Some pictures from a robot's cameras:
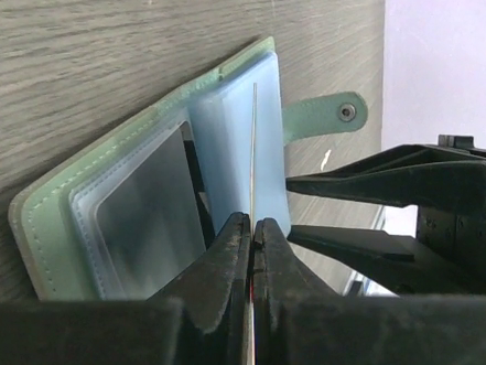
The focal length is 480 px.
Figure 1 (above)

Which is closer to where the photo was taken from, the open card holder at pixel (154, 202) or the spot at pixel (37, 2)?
Of the open card holder at pixel (154, 202) and the spot at pixel (37, 2), the camera is closer to the spot at pixel (37, 2).
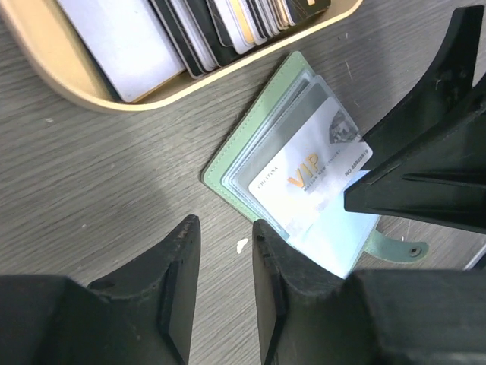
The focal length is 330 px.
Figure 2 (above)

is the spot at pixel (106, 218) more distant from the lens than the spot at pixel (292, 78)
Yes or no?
No
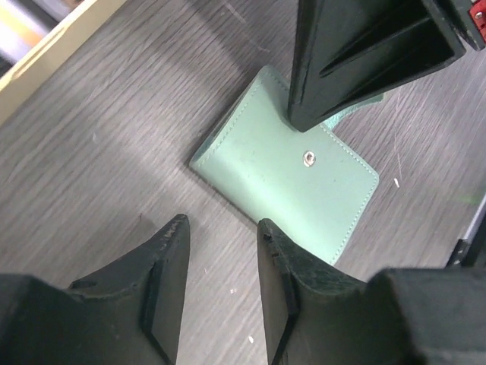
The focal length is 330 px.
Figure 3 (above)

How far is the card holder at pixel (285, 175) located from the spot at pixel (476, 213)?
A straight line from the card holder at pixel (285, 175) to the spot at pixel (476, 213) would be 23.1 centimeters long.
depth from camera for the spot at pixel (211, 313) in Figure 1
The spot at pixel (211, 313) in Figure 1 appears at a camera distance of 7.7 centimeters.
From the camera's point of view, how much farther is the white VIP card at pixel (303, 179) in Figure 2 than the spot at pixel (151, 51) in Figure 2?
The white VIP card at pixel (303, 179) in Figure 2 sits deeper in the scene than the spot at pixel (151, 51) in Figure 2, by 8.2 centimeters.
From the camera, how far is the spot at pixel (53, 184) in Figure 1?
Along the camera's viewing axis, the spot at pixel (53, 184) in Figure 1 is 11.3 centimeters out.
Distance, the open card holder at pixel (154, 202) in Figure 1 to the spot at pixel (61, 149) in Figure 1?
Between the open card holder at pixel (154, 202) in Figure 1 and the spot at pixel (61, 149) in Figure 1, the distance is 3.7 centimeters.
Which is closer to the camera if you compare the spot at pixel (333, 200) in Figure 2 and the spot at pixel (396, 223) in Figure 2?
From the camera's viewpoint, the closer of the spot at pixel (333, 200) in Figure 2 and the spot at pixel (396, 223) in Figure 2 is the spot at pixel (333, 200) in Figure 2.
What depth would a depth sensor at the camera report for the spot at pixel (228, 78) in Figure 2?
The range from the camera to the spot at pixel (228, 78) in Figure 2 is 19.5 centimeters.
